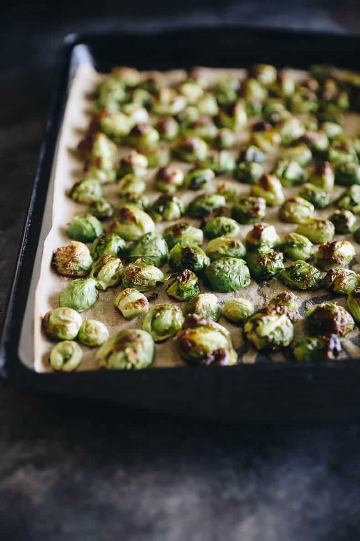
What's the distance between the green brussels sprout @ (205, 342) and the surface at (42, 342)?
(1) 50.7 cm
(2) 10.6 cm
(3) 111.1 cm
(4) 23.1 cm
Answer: (2) 10.6 cm
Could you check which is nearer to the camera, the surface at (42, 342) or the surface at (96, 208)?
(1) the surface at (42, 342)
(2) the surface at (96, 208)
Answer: (1) the surface at (42, 342)
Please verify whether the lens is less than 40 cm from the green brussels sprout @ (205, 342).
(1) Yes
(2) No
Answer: (2) No
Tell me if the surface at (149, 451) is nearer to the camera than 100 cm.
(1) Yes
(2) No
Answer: (1) Yes
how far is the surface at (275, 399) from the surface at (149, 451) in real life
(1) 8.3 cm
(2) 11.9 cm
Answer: (1) 8.3 cm
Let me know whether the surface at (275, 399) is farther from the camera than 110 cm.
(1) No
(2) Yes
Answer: (1) No
